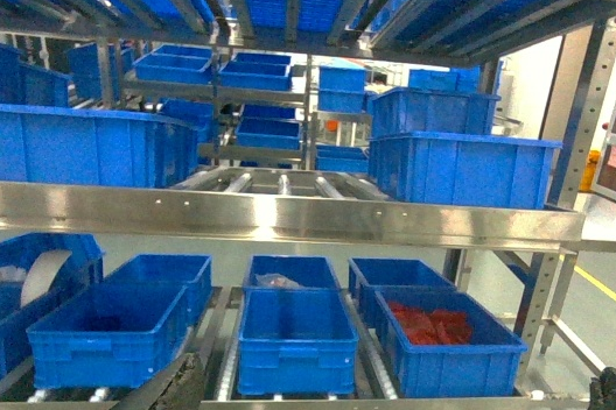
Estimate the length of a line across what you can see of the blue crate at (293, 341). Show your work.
Actual span ≈ 31.3 cm
Edge pixels: (239, 341), (355, 343)
Span in pixels = √((355 - 239)² + (343 - 341)²) = 116 px
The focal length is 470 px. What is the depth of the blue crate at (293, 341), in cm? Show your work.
Depth = focal length · actual span / span in pixels = 470 · 31.3 / 116 = 126.8 cm
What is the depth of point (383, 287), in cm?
178.1
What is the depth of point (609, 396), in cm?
8.9
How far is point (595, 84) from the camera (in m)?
1.165
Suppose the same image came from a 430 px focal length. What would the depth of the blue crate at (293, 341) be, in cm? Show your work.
Depth = focal length · actual span / span in pixels = 430 · 31.3 / 116 = 116.0 cm
